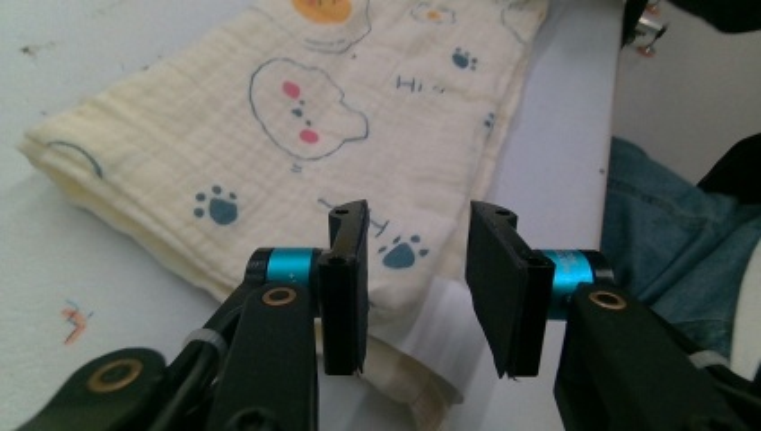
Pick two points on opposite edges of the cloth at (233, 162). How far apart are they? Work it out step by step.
Physical size ≈ 18.1 cm
Endpoints: (33, 162), (494, 162)
Size in pixels = 494 - 33 = 461 px
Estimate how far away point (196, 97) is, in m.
0.166
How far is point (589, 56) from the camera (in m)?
0.275
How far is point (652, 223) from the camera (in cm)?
36.3
